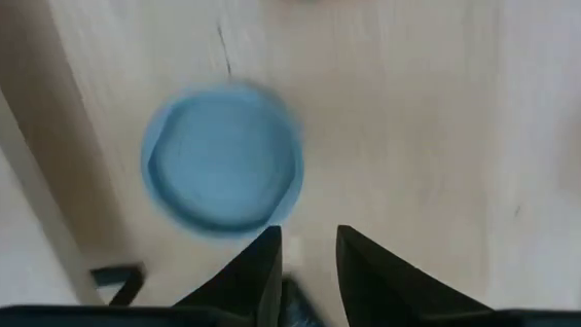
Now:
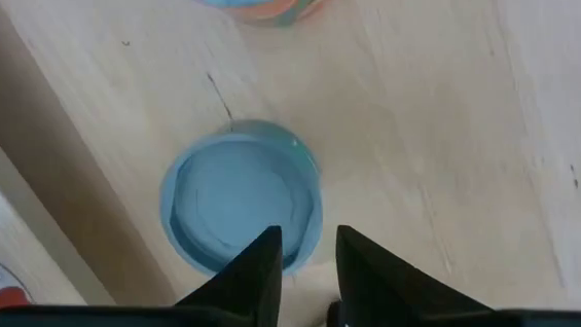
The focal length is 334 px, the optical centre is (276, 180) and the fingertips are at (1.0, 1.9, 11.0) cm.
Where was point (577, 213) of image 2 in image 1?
[511, 237]
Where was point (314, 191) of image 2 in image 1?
[297, 163]
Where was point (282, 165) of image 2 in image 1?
[271, 132]
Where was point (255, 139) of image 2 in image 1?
[248, 101]
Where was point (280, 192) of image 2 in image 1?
[263, 159]
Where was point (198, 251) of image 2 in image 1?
[171, 199]
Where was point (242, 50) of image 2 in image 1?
[257, 11]
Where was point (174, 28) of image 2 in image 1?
out of view
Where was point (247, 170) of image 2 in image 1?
[236, 128]
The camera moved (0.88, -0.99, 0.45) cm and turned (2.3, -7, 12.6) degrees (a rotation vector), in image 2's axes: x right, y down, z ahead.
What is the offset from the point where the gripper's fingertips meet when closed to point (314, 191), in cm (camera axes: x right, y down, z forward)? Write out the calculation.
Same point in image 1: (297, 163)
Lens distortion: small
Corrected for the turn = (297, 163) rotated by (-2.3, 7, -12.6) degrees = (335, 167)
Parallax in y = 167 − 191 = -24 px
Pixels from centre = 167 − 180 = -13 px
Depth = (focal length × move down − pixels from centre × move ahead) / parallax = (334 × (-0.99) − (-13) × 0.45) / (-24) = (-330.66 − (-5.85)) / (-24) = -324.81 / (-24) = 13.5 cm
Right of the camera = (x − centre x) × depth / focal length = (314 − 276) × 13.5 / 334 = 1.5 cm
Down from the camera = (y − centre y) × depth / focal length = (191 − 180) × 13.5 / 334 = 0.4 cm
From the fingertips = (right, down, depth) − fingertips = (1.5, 0.4, 13.5) − (1.0, 1.9, 11.0) = (0.5, -1.5, 2.5) cm
Is that point where the fingertips would close? no
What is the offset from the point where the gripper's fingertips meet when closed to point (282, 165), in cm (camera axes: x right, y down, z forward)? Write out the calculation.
Same point in image 1: (271, 132)
Lens distortion: small
Corrected for the turn = (271, 132) rotated by (-2.3, 7, -12.6) degrees = (303, 143)
Parallax in y = 143 − 165 = -22 px
Pixels from centre = 143 − 180 = -37 px
Depth = (focal length × move down − pixels from centre × move ahead) / parallax = (334 × (-0.99) − (-37) × 0.45) / (-22) = (-330.66 − (-16.65)) / (-22) = -314.01 / (-22) = 14.3 cm
Right of the camera = (x − centre x) × depth / focal length = (282 − 276) × 14.3 / 334 = 0.3 cm
Down from the camera = (y − centre y) × depth / focal length = (165 − 180) × 14.3 / 334 = -0.6 cm
From the fingertips = (right, down, depth) − fingertips = (0.3, -0.6, 14.3) − (1.0, 1.9, 11.0) = (-0.7, -2.5, 3.3) cm
Is that point where the fingertips would close? no
